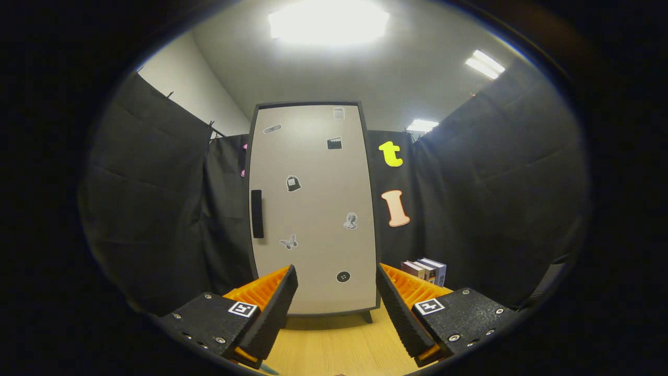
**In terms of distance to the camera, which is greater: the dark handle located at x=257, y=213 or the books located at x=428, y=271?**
The books is deeper.

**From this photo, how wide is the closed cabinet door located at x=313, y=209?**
Something like 33.4 cm.

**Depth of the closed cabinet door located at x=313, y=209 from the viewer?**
Close to 45.1 cm.

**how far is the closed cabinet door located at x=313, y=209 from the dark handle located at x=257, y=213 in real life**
15.3 cm or so.

